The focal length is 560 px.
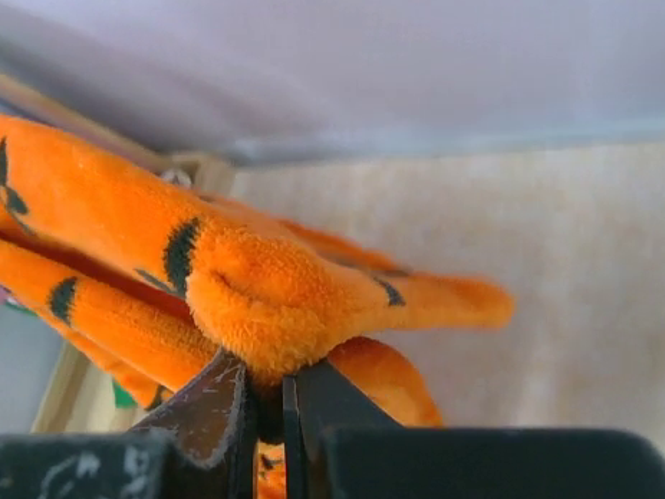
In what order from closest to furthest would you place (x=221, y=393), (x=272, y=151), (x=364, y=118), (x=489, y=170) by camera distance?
(x=221, y=393) < (x=489, y=170) < (x=364, y=118) < (x=272, y=151)

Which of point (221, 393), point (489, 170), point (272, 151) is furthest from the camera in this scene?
point (272, 151)

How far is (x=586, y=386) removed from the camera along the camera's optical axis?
0.453 metres

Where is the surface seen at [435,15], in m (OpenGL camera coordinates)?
(0.085, 0.193, -0.466)

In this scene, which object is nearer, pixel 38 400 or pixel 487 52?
pixel 487 52

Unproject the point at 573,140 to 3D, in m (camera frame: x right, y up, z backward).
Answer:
(0.221, 0.101, -0.530)

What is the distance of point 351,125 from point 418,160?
10.8cm

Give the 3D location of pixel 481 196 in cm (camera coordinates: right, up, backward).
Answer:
(14.7, 5.3, -56.8)

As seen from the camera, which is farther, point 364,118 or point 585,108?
point 364,118

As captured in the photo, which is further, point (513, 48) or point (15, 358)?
point (15, 358)

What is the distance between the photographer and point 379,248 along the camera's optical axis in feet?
2.047

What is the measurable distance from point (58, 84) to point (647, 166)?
771 millimetres

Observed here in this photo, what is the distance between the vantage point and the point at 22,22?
66.1 centimetres

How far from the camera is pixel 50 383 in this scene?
89.3cm

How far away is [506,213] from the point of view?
54.7cm

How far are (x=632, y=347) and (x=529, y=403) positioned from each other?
90 millimetres

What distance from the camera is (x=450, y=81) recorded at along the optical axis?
549 mm

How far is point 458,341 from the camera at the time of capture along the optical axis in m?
0.530

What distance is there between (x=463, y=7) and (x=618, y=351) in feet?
0.966

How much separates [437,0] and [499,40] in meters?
0.067

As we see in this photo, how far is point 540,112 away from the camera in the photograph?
1.812 feet

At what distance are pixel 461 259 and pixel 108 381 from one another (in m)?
0.595

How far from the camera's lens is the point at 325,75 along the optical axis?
60.3 centimetres
